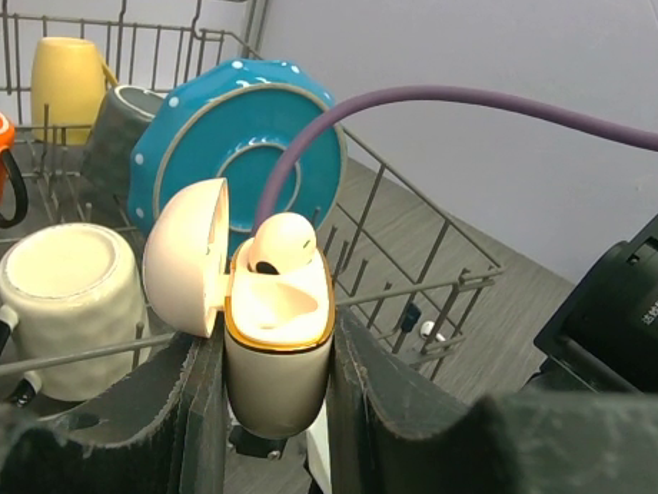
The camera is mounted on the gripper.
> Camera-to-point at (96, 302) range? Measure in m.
From where the picture was taken, the point at (96, 302) is about 0.318m away.
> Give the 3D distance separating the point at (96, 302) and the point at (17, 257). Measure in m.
Straight-line distance, the point at (96, 302) to the point at (17, 257): 0.062m.
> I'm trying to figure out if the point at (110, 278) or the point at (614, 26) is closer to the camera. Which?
Measured from the camera, the closer of the point at (110, 278) and the point at (614, 26) is the point at (110, 278).
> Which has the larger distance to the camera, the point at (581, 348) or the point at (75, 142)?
Ranking the point at (581, 348) and the point at (75, 142) by depth, the farther comes out as the point at (75, 142).
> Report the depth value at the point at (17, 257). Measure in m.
In camera coordinates, the point at (17, 257) has a depth of 0.330m.
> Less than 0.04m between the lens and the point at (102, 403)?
no
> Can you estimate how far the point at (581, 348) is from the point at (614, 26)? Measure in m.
The point at (614, 26) and the point at (581, 348) are 0.615m apart.
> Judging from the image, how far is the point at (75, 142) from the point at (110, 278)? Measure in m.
The Euclidean distance from the point at (75, 142) to the point at (110, 278) measures 0.317m.
